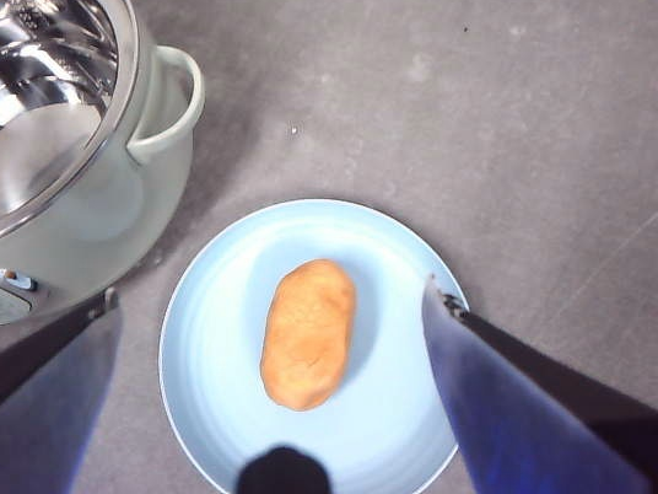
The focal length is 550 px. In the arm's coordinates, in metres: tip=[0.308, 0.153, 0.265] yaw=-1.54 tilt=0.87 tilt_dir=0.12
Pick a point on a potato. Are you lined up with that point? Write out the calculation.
Potato: at (307, 334)
Going straight down, the gripper lands at: (309, 422)
Error right in the picture: about 0.002 m
Error up in the picture: about 0.041 m
Picture right, in the arm's axes = (cos(yaw), sin(yaw)) = (cos(-1.54), sin(-1.54)) = (0.031, -1.000)
Picture up, in the arm's axes = (-sin(yaw), cos(yaw)) = (1.000, 0.031)
Move = error right * picture right + error up * picture up = 0.002 * (0.031, -1.000) + 0.041 * (1.000, 0.031) = (0.041, -0.001) m
New position = tip + move = (0.308, 0.153) + (0.041, -0.001) = (0.349, 0.152) m
Distance to move = sqrt(0.041^2 + (-0.001)^2) = 0.041 m
Lined up (within 0.02 m)? 0.041 >= 0.02, so no
